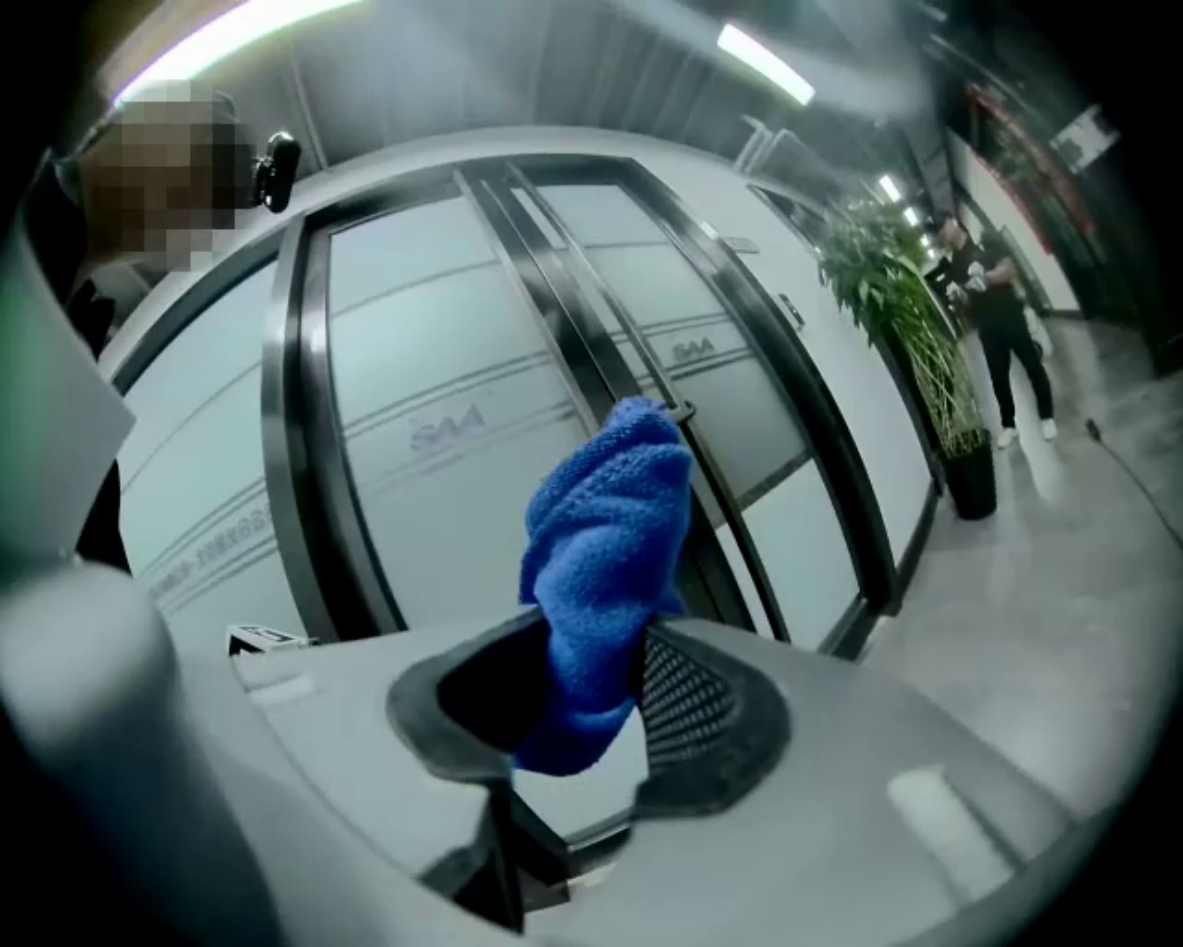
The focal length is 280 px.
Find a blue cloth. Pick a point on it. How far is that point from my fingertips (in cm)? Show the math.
Where the fingertips would meet: pixel (577, 603), depth ≈ 10.7 cm
Blue cloth: pixel (610, 518), depth ≈ 9.4 cm
Forward = object depth − fingertip depth = 9.4 − 10.7 = -1.3 cm
Right of the fingertips ≈ 1.3 cm
Down from the fingertips ≈ -3.7 cm
Total distance = √(forward² + right² + down²) = √((-1.3)² + 1.3² + (-3.7)²) = 4.1 cm
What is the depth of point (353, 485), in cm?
55.3
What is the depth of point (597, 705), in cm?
8.8
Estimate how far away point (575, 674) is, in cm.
8.6
